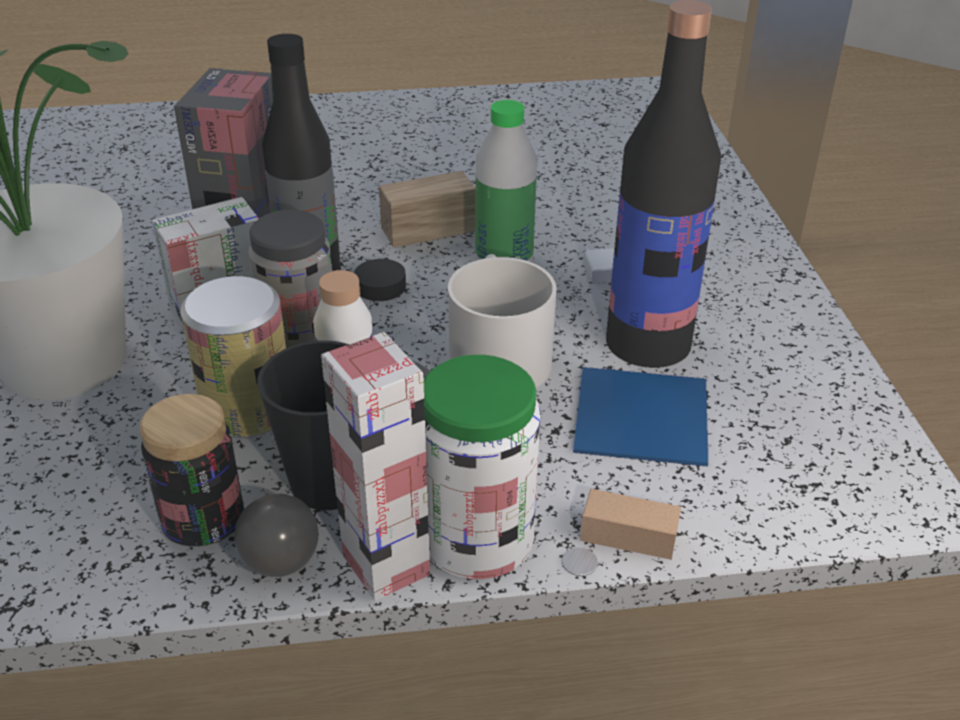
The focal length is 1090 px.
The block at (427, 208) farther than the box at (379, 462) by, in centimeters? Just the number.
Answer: 40.9
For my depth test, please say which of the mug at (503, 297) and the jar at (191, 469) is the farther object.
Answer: mug
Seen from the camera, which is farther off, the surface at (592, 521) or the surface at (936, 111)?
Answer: surface at (936, 111)
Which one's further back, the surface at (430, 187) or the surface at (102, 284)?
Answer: surface at (430, 187)
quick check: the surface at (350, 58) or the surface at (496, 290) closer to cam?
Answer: surface at (496, 290)
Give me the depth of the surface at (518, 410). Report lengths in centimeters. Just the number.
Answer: 67.5
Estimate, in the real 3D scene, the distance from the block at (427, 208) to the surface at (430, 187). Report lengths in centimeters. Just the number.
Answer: 2.4
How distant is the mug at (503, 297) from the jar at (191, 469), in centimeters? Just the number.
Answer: 33.6
